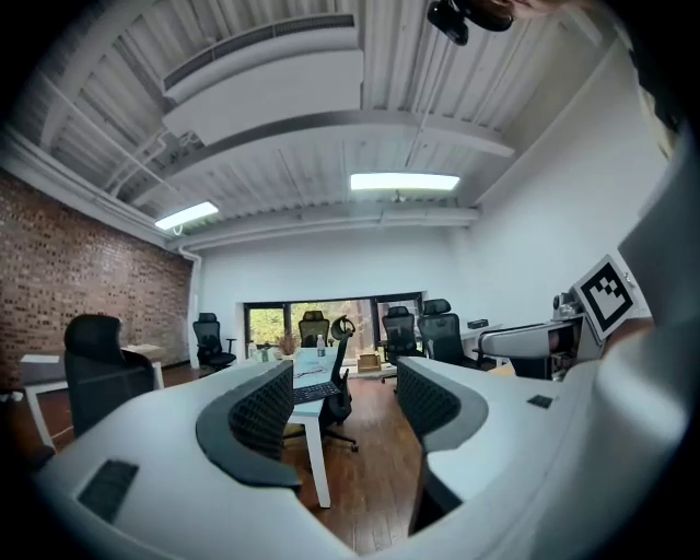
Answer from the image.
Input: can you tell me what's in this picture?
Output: it's a wide fisheye view past two gripper jaws, showing a room with desks, black high-backed chairs, a brick wall and windows at the far end.
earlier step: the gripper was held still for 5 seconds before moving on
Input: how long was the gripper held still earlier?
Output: it was held still for 5 seconds.
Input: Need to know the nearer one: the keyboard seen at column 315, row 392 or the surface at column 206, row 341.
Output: The keyboard seen at column 315, row 392
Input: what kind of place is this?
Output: an office with a wooden floor
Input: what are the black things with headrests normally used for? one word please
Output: sitting
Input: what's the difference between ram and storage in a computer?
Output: ram holds data temporarily while the computer is running, while storage keeps it even when the power is off.
